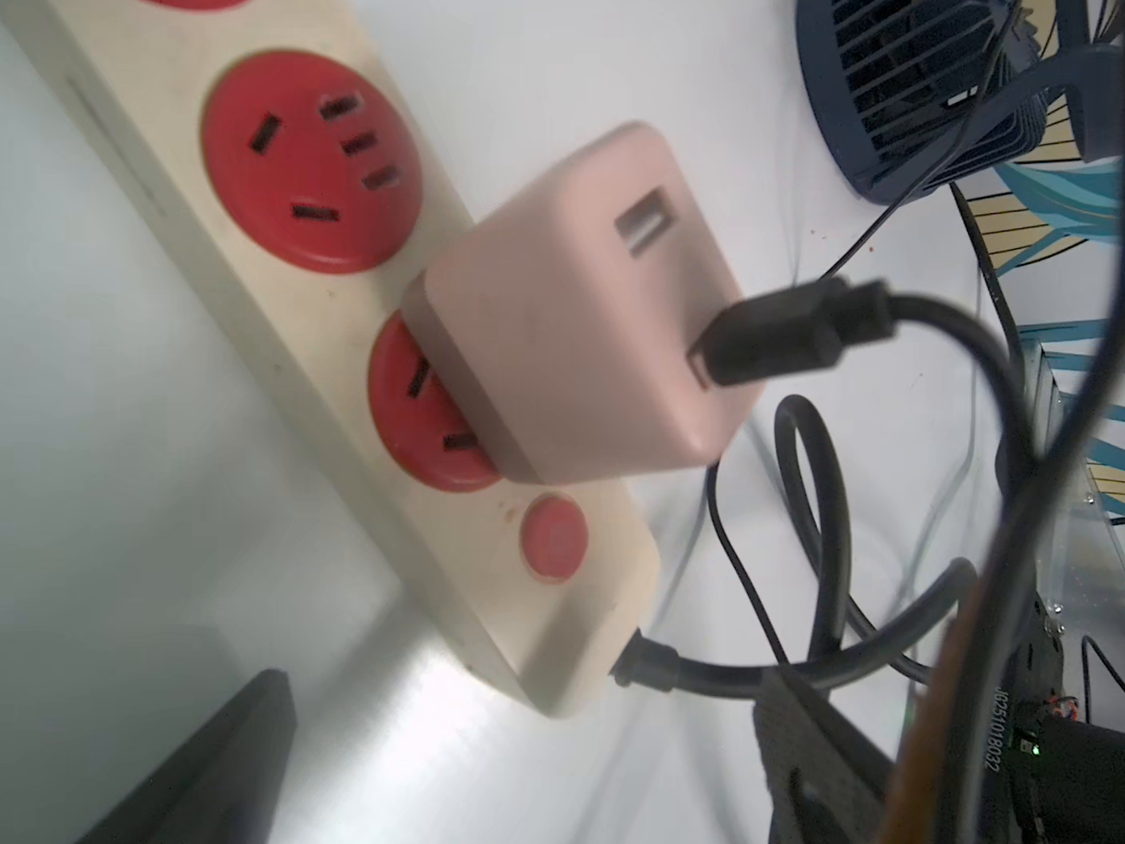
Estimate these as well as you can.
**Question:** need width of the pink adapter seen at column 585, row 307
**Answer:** 4.8 centimetres.

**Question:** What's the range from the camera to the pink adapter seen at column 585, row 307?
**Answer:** 6.5 centimetres.

